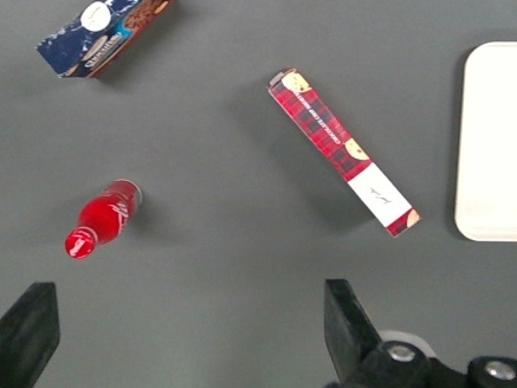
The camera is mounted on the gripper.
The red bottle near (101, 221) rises 179 mm from the table.
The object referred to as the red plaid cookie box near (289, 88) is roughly 231 mm long.
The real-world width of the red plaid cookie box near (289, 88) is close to 35 mm.
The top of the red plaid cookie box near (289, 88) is 99 mm above the table.
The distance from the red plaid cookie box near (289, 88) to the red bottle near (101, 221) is 257 mm.
